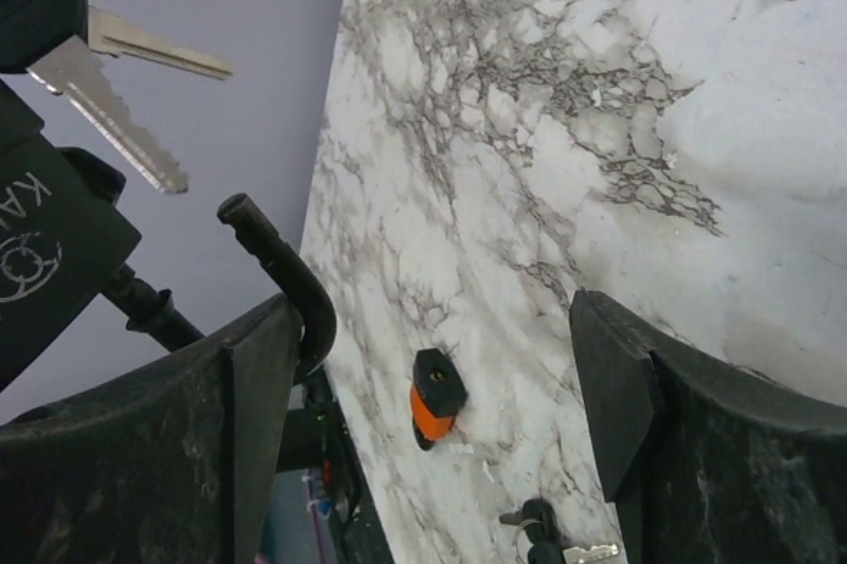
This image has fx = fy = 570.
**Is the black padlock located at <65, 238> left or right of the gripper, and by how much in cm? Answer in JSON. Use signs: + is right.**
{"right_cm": -8}

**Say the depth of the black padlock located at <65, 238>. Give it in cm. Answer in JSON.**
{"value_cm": 12}

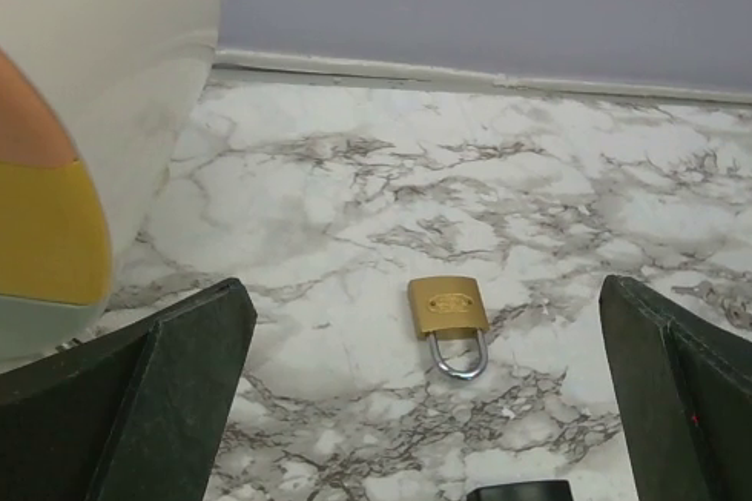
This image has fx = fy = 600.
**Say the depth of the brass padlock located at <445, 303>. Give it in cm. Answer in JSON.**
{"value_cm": 39}

